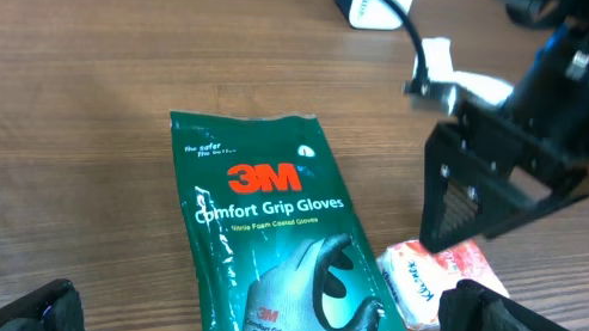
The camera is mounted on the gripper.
| depth to the surface at (163,176) | 30 cm. |
| depth to the glove pack located at (267,222) | 27 cm. |
| depth to the surface at (196,208) | 27 cm. |
| depth to the surface at (48,189) | 27 cm. |
